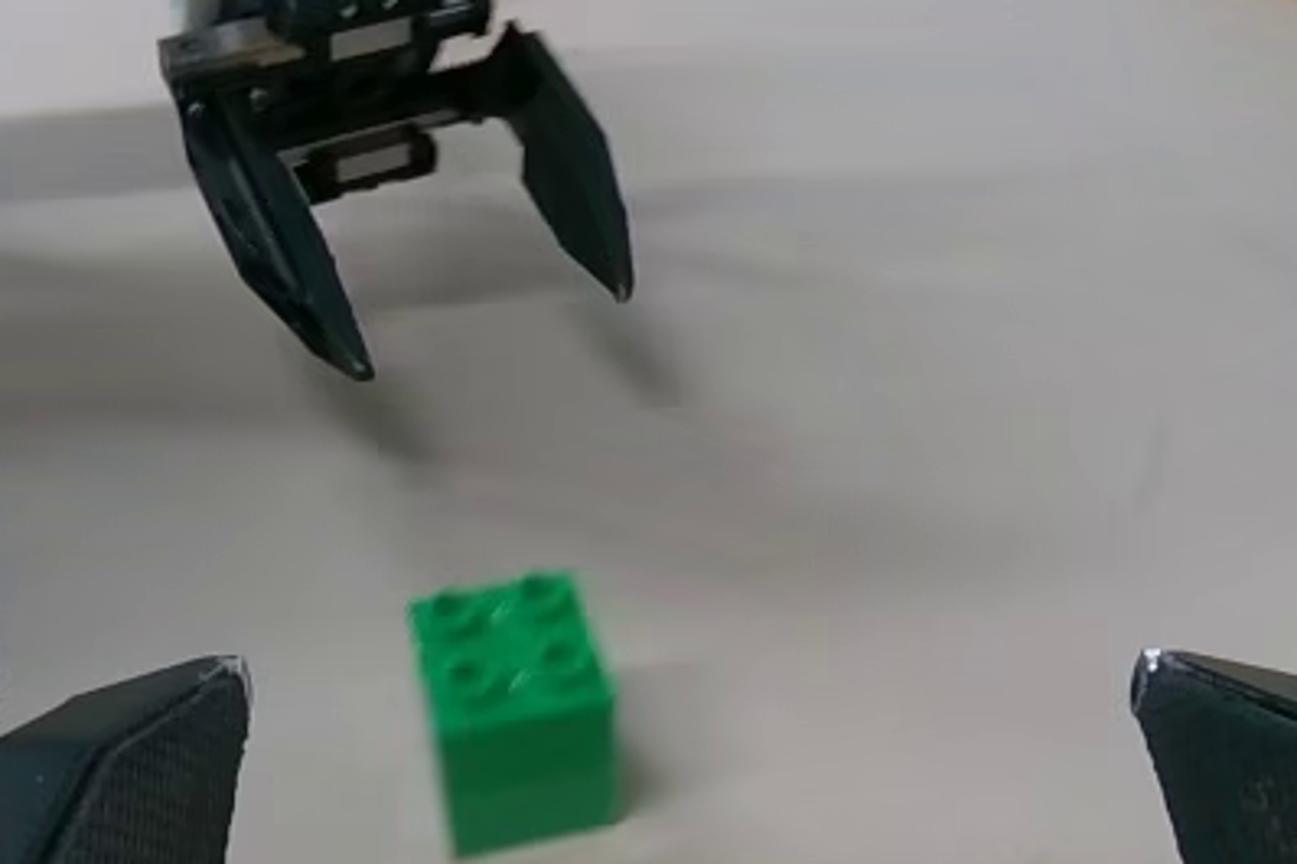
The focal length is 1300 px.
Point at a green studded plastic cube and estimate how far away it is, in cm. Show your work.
Pixel: (510, 660)
Edge pixels: (498, 584), (546, 837)
Size in pixels = √((546 − 498)² + (837 − 584)²) = 258 px
True size ≈ 4.4 cm
Distance = focal length × true size / size in pixels = 1300 × 4.4 / 258 = 22.2 cm
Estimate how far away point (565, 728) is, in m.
0.21
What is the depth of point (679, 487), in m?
0.29
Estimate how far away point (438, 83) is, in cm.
31.9
